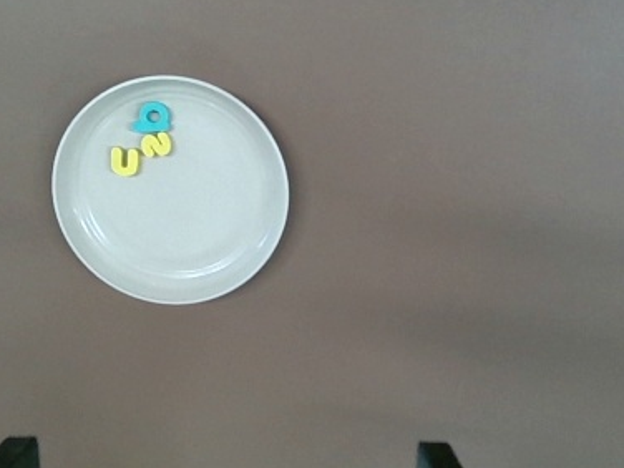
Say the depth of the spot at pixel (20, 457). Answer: Roughly 13.5cm.
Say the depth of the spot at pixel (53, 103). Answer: Roughly 53.1cm.
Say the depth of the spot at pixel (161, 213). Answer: Roughly 55.9cm.
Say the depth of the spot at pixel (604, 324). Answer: Roughly 60.6cm.
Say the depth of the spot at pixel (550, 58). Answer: Roughly 53.1cm.
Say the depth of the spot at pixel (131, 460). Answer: Roughly 64.3cm.
